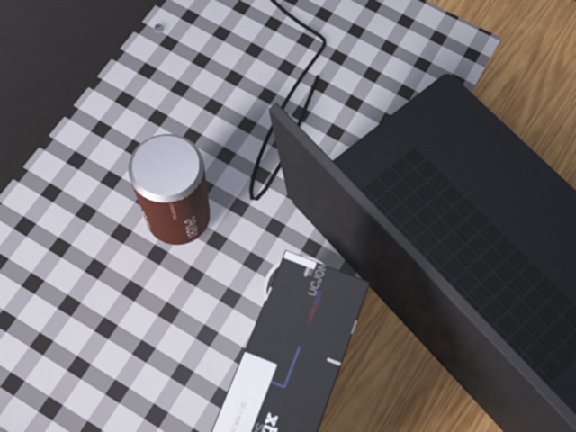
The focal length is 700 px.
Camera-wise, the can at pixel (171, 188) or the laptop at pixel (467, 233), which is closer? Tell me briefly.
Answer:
the can
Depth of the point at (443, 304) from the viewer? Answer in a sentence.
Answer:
I'd estimate 49.8cm.
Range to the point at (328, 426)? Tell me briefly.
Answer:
Roughly 65.3cm.
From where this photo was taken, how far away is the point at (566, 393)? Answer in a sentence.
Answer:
That's 66.4cm.
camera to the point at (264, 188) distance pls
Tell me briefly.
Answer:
73.3cm from the camera.
